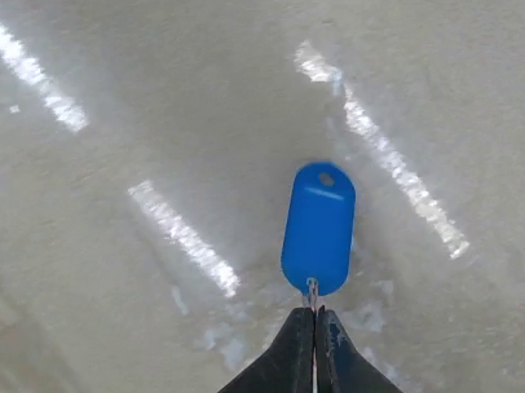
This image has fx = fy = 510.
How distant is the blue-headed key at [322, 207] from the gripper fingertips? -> Looks like 3.6cm.
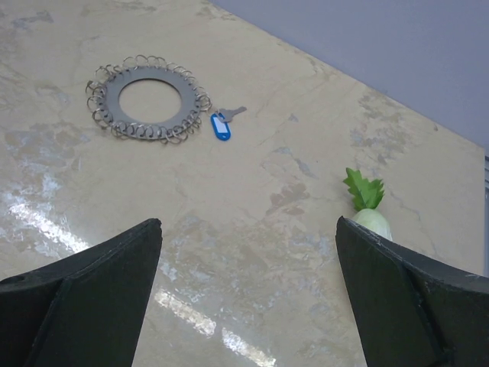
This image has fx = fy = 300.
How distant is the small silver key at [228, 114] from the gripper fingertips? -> Looks like 32.4cm.
